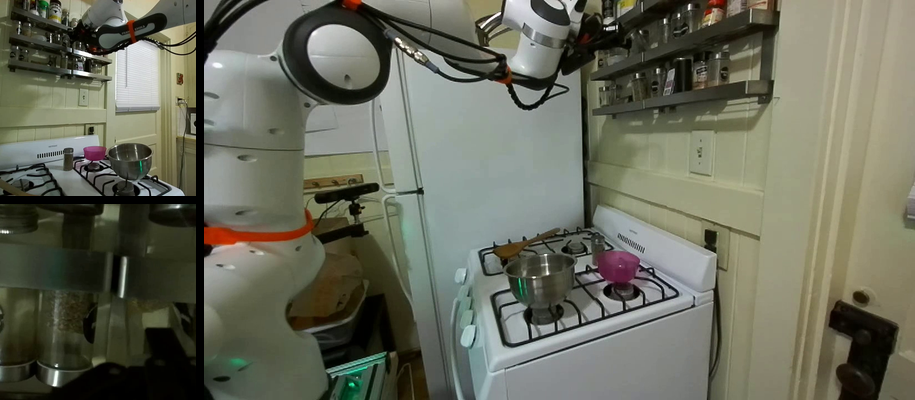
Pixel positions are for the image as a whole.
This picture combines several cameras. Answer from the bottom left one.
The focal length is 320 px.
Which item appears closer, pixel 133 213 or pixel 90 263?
pixel 90 263

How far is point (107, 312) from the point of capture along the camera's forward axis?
0.273 m

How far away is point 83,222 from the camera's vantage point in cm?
25.9

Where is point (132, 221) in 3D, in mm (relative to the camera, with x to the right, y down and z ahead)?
(28, -66, 263)

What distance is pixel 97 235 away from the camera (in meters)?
0.266

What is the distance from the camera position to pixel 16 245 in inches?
7.11

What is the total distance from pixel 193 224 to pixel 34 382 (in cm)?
18.0

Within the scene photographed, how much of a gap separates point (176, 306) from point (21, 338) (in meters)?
0.114

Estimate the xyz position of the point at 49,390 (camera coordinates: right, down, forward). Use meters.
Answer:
(-0.043, 0.078, 0.280)

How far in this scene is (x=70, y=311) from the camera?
0.228 meters

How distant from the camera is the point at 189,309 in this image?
0.757 feet

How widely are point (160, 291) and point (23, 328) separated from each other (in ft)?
0.348

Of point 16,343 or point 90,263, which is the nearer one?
point 90,263

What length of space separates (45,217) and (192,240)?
124 millimetres

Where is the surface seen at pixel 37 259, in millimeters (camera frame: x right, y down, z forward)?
(-34, -24, 183)

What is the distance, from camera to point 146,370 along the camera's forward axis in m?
0.119

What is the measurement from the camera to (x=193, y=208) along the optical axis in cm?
18.1

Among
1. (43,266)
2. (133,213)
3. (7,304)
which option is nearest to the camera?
(43,266)

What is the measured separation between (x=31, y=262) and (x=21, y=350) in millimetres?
83

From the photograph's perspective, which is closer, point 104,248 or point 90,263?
point 90,263

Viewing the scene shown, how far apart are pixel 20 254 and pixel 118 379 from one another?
10.1 cm

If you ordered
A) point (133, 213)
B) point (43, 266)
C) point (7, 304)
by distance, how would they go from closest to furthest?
point (43, 266), point (7, 304), point (133, 213)

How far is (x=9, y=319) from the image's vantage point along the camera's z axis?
0.227 meters
